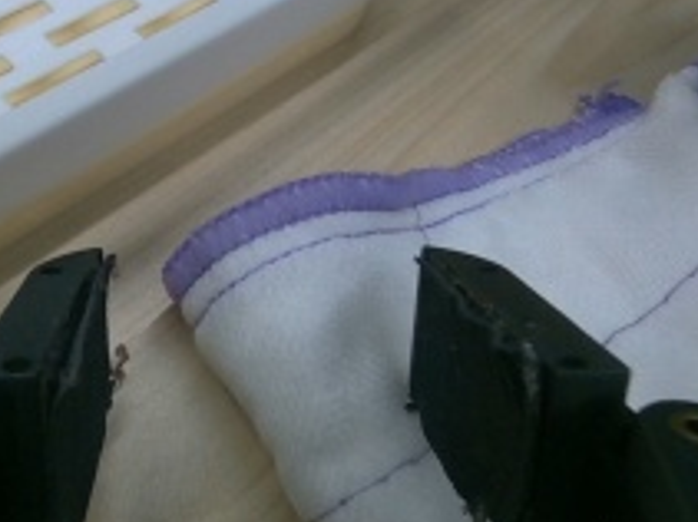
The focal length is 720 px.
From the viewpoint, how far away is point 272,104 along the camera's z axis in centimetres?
15.7

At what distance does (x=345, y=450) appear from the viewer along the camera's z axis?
0.330ft

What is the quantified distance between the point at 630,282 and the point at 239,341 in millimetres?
69

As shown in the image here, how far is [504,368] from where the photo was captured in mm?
78

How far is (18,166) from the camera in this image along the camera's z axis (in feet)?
0.35

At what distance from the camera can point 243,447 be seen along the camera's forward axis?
11.7 centimetres

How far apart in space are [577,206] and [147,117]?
8.4 cm

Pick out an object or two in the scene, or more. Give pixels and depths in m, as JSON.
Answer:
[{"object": "cloth", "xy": [633, 232], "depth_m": 0.144}]

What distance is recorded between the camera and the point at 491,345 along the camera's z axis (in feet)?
0.27

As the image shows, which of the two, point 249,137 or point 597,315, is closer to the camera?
point 597,315

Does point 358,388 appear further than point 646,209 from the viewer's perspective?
No

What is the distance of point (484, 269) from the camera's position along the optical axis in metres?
0.10

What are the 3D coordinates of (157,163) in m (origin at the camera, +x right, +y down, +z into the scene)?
(-0.038, -0.020, 0.139)

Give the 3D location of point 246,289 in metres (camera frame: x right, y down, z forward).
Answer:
(-0.017, 0.005, 0.117)

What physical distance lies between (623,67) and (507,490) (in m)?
0.15

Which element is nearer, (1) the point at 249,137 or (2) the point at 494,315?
(2) the point at 494,315

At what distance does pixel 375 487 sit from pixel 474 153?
0.306 feet

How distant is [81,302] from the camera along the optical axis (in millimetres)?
83
